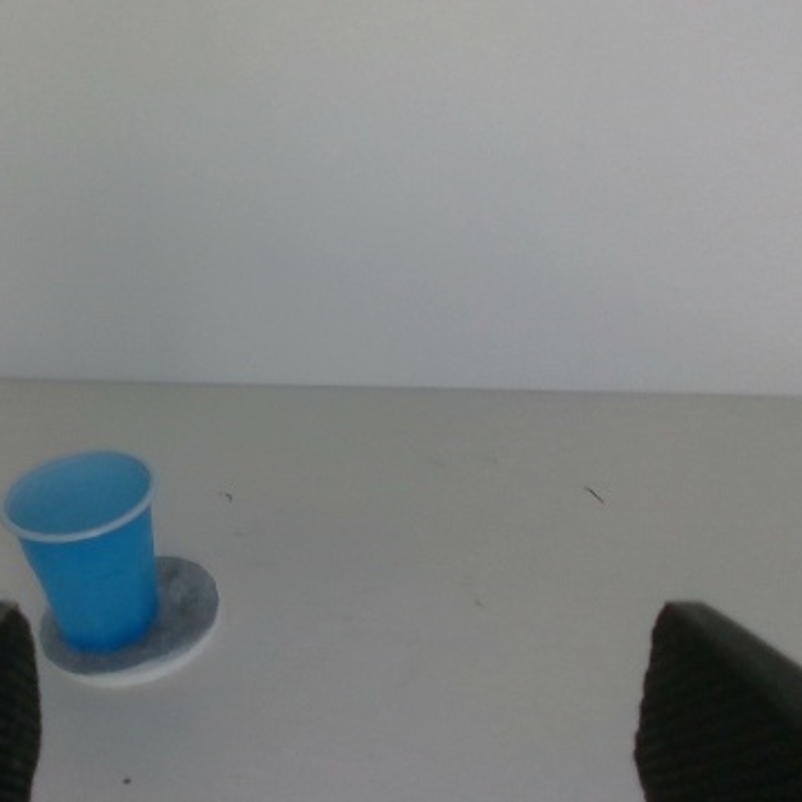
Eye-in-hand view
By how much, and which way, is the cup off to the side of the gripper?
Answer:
4.3 inches left
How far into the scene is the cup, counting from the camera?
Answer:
19.2 inches
